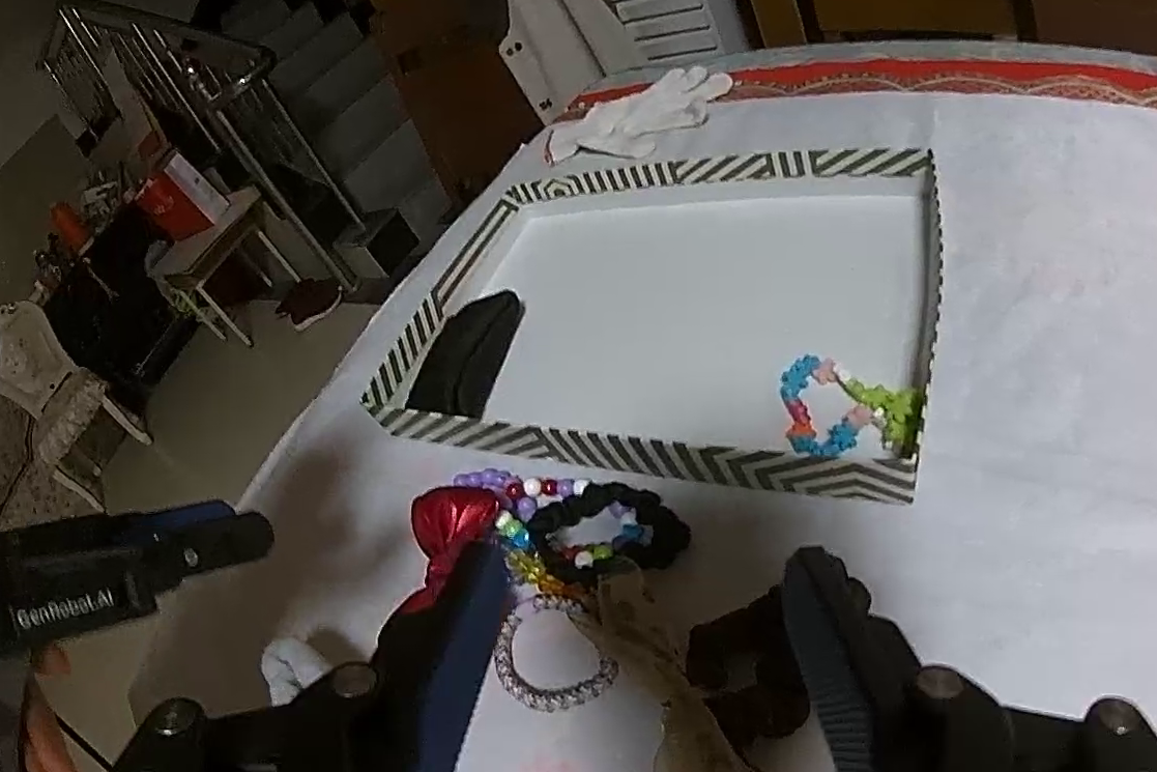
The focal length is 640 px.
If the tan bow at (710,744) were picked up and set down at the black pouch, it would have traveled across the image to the left.
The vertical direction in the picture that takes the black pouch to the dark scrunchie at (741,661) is down.
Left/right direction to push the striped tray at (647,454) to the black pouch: left.
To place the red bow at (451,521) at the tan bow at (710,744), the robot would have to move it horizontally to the right in the image.
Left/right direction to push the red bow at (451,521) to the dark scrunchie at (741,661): right.
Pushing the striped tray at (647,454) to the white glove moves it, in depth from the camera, farther
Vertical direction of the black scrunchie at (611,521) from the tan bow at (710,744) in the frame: up
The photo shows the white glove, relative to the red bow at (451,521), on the right.
